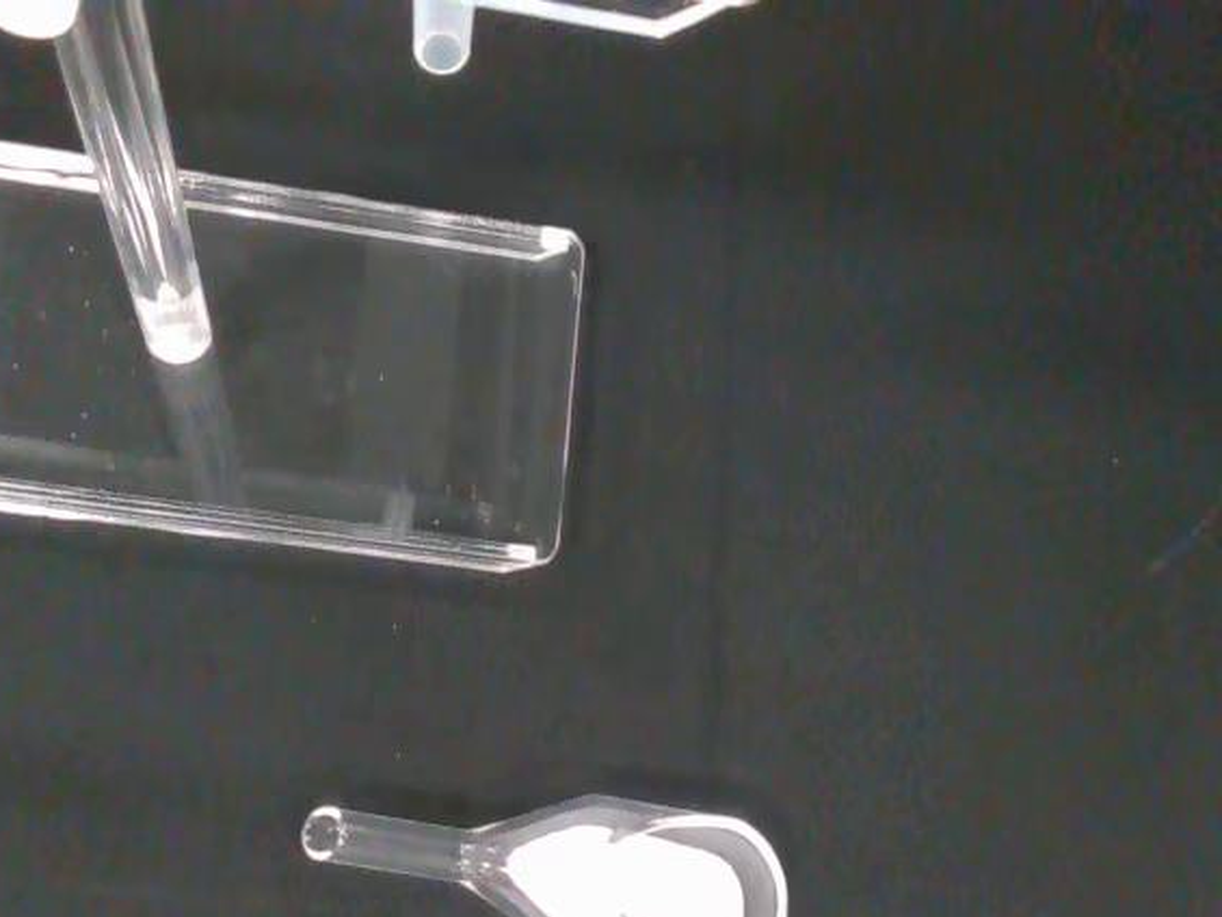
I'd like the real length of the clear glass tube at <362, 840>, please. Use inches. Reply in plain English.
The maximum extent of the clear glass tube at <362, 840> is roughly 1.4 inches.
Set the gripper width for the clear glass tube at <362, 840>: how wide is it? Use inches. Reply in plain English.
The width of the clear glass tube at <362, 840> is 0.4 inches.
